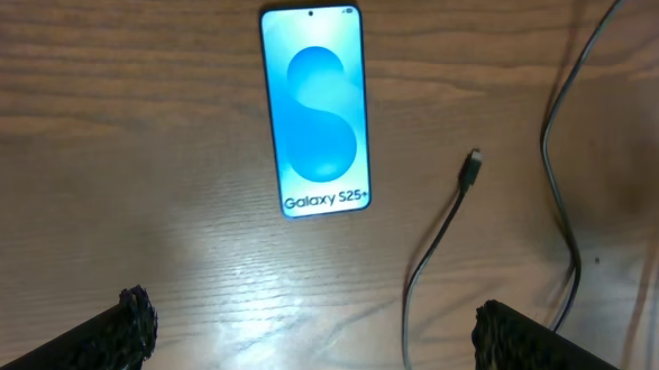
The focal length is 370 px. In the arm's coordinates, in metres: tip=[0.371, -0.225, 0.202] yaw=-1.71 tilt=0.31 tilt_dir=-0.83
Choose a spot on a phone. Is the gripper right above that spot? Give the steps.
Phone: at (310, 31)
Spot straight below the gripper: (262, 180)
Offset right in the image ≈ 0.035 m
Offset up in the image ≈ 0.111 m
Image right, in the arm's axes = (cos(yaw), sin(yaw)) = (cos(-1.71), sin(-1.71)) = (-0.139, -0.990)
Image up, in the arm's axes = (-sin(yaw), cos(yaw)) = (0.990, -0.139)
Move = offset right × image right + offset up × image up = 0.035 × (-0.139, -0.990) + 0.111 × (0.990, -0.139) = (0.105, -0.050) m
Target = tip + move = (0.371, -0.225) + (0.105, -0.050) = (0.476, -0.275) m
Distance to move = √(0.105² + (-0.050)²) = 0.116 m
Lined up (within 0.02 m)? 0.116 ≥ 0.02, so no
